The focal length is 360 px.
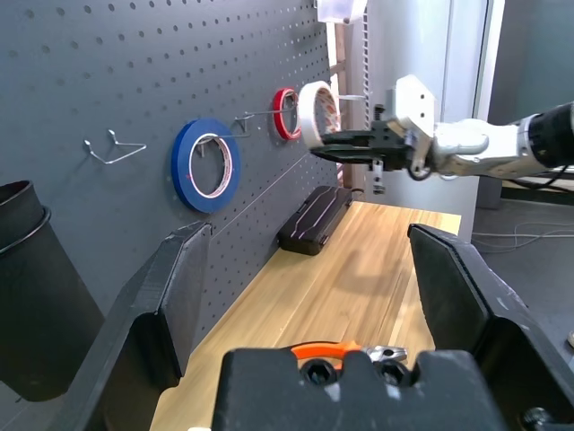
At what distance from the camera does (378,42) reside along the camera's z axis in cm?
91.7

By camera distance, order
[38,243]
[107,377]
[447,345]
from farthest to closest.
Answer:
[38,243] > [447,345] > [107,377]

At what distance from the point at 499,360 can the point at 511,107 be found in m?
1.705

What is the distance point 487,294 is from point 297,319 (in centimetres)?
44.1

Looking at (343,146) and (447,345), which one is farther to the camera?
(343,146)

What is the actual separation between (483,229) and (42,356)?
1.746m

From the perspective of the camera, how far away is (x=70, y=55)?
0.293 m

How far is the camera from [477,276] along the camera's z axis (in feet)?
0.285

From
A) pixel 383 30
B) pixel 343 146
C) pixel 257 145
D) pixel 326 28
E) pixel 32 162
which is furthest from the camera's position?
pixel 383 30

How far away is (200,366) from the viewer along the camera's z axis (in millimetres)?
455

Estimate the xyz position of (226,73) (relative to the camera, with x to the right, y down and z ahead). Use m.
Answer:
(-0.077, -0.188, 0.469)

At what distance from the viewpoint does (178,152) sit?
39.9 centimetres

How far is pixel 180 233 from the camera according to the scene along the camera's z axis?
0.108 m

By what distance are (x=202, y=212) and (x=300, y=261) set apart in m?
0.228

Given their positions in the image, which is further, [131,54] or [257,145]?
[257,145]

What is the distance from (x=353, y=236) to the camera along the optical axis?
0.659 meters

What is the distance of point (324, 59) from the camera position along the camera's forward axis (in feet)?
2.433

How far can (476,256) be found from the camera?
9.4cm

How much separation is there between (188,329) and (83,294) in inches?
6.51

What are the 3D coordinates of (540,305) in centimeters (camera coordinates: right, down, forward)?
(87.7, 31.3, 119.6)

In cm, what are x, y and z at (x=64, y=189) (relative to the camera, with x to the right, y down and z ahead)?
(-18.9, -2.1, 30.1)

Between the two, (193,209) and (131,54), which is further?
(193,209)

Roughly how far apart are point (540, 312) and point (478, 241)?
1.392 ft
